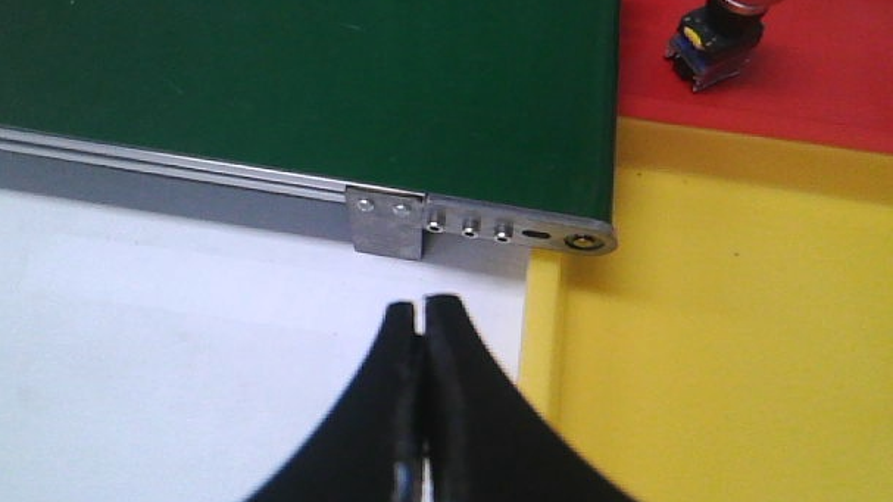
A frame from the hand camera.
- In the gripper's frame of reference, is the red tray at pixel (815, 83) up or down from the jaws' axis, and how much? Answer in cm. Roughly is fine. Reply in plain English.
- The TCP, moving up or down in gripper coordinates to center on the red tray at pixel (815, 83), needs to go 3 cm down.
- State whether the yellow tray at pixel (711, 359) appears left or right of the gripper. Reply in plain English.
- Compared with the jaws, the yellow tray at pixel (711, 359) is off to the right.
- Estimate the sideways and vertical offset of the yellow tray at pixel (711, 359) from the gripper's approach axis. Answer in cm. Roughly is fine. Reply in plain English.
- The alignment correction needed for the yellow tray at pixel (711, 359) in the gripper frame is 13 cm to the right and 13 cm down.
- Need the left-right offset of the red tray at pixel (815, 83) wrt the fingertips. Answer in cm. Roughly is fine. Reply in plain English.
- Taken left-right from the claw, the red tray at pixel (815, 83) is located 22 cm to the right.
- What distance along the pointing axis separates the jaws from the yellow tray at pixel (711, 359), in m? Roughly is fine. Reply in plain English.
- Ignoring sideways offset, the yellow tray at pixel (711, 359) is ahead of the fingertips along the gripper's axis by 0.19 m.
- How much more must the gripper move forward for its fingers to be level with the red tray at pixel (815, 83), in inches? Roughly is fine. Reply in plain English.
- Along where the gripper points, the separation between its tips and the red tray at pixel (815, 83) is 12 in.
